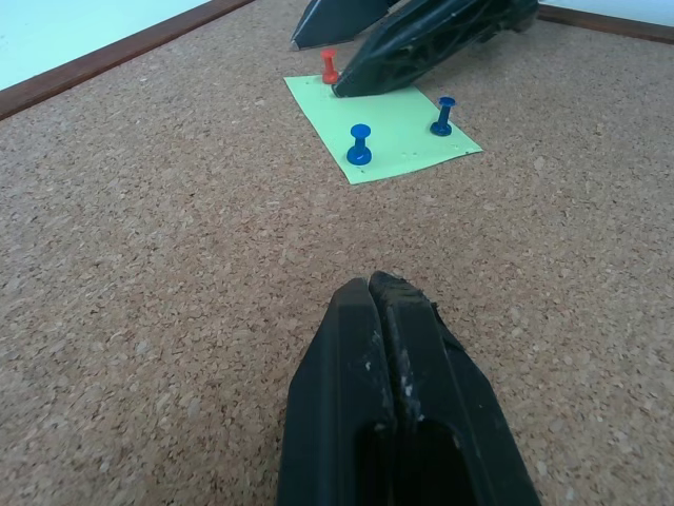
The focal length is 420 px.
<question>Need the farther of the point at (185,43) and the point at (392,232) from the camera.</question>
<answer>the point at (185,43)</answer>
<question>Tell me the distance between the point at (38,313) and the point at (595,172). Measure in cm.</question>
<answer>17.7 centimetres</answer>
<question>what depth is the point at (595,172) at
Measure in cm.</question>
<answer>14.4 centimetres</answer>
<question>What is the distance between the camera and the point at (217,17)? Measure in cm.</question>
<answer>23.6 centimetres</answer>
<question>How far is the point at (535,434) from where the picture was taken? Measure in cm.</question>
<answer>8.6 centimetres</answer>
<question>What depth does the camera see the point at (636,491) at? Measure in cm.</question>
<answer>7.9 centimetres</answer>
